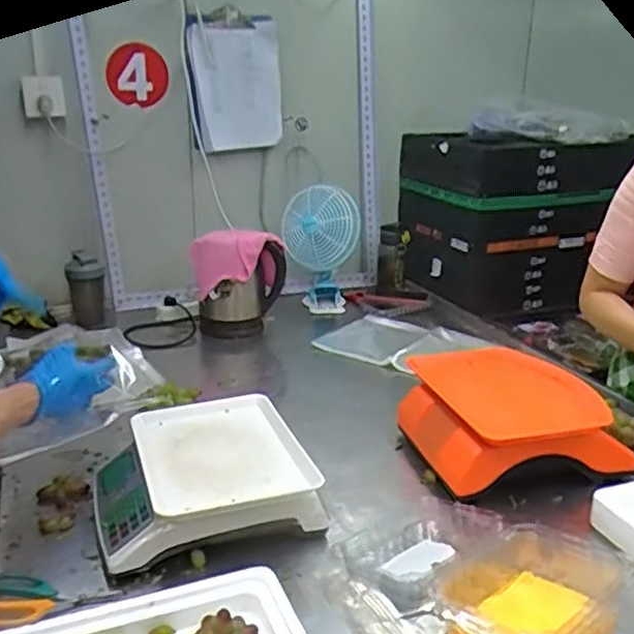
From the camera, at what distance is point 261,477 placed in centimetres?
89.3

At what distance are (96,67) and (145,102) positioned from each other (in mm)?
113

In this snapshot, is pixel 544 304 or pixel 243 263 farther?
pixel 544 304

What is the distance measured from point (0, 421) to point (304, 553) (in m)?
0.405

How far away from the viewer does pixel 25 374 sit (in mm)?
896

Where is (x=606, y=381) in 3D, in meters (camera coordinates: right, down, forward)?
(0.555, 0.123, 1.325)

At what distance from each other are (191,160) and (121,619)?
41.77 inches

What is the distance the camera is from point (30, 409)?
2.669 ft

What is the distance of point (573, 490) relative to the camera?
3.236 feet

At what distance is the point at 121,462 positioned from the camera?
0.930 m

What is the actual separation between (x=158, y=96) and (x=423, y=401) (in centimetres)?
87.2

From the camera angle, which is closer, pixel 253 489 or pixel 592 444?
pixel 253 489

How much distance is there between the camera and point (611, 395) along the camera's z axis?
125.5 centimetres

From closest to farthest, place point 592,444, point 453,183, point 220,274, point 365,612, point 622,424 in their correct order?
point 365,612
point 592,444
point 622,424
point 220,274
point 453,183

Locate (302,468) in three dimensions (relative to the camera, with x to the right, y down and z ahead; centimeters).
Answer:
(-1.9, 19.7, 89.2)

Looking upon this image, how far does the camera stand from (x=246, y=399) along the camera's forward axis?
1.064m

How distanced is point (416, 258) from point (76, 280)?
815 mm

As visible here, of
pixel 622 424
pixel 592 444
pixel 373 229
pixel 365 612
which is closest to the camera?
pixel 365 612

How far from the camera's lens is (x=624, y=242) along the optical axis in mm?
1189

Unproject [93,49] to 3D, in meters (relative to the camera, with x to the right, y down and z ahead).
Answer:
(-0.427, -0.511, 1.327)

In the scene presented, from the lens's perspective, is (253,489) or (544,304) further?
(544,304)

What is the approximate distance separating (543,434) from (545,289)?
0.873m

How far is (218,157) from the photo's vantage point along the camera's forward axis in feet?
5.118
